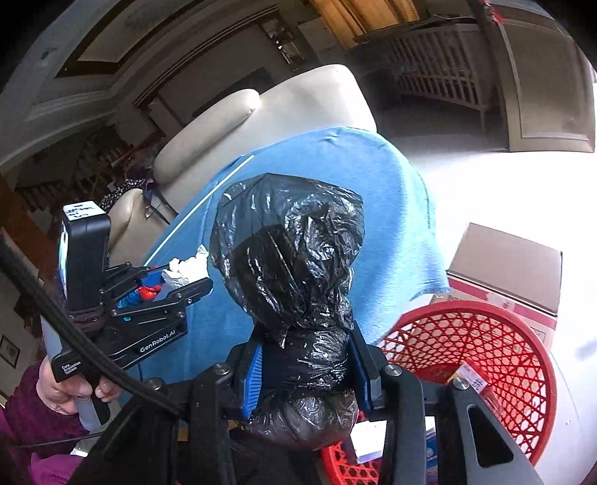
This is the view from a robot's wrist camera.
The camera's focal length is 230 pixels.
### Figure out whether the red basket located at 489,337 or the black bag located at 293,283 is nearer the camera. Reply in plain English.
Between the black bag located at 293,283 and the red basket located at 489,337, the one closer to the camera is the black bag.

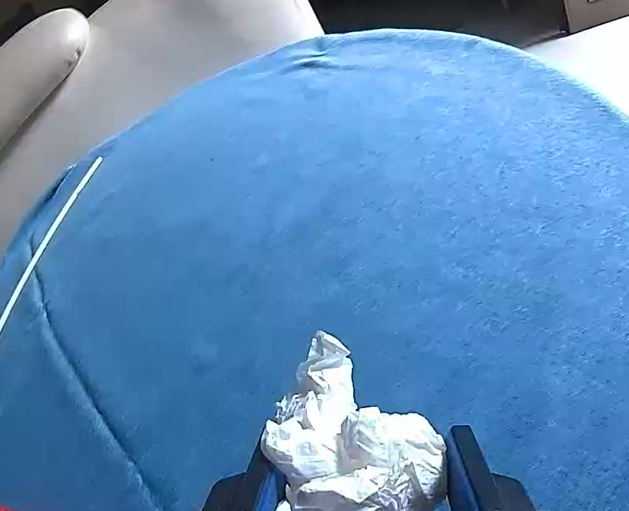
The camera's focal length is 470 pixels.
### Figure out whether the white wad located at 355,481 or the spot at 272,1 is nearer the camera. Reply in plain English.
Between the spot at 272,1 and the white wad located at 355,481, the one closer to the camera is the white wad located at 355,481.

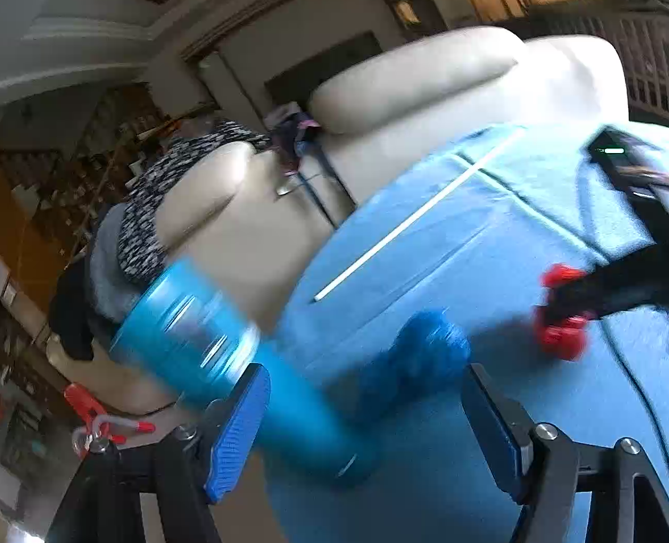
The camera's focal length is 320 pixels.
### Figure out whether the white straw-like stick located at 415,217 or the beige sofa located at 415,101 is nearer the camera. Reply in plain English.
Between the beige sofa located at 415,101 and the white straw-like stick located at 415,217, the one closer to the camera is the white straw-like stick.

